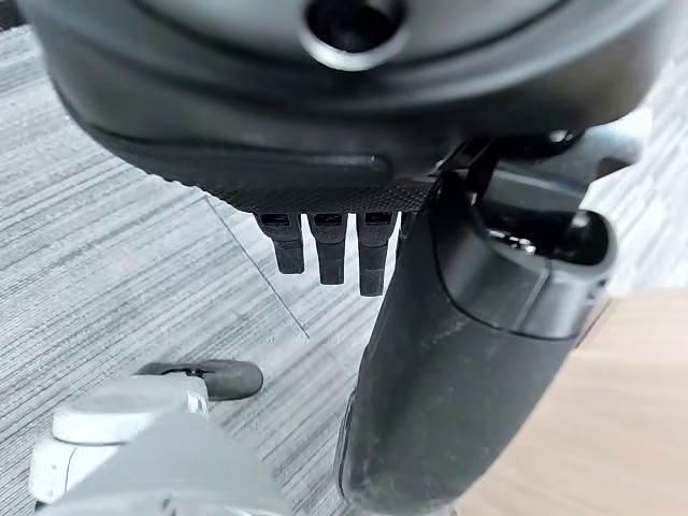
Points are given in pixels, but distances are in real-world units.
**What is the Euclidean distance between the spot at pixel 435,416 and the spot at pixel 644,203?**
1544 mm

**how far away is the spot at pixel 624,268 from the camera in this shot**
1087 mm

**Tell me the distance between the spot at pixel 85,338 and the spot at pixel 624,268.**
1419 mm

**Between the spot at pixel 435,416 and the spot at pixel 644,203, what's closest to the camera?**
The spot at pixel 435,416

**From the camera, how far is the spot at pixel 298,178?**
63 mm

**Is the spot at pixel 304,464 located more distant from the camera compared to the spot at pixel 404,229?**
Yes

